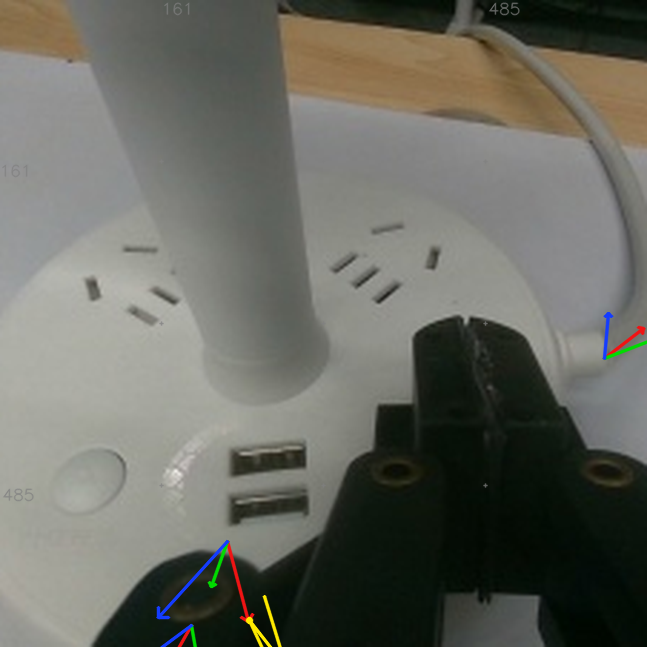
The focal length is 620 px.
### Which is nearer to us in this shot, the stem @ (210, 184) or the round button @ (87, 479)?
the stem

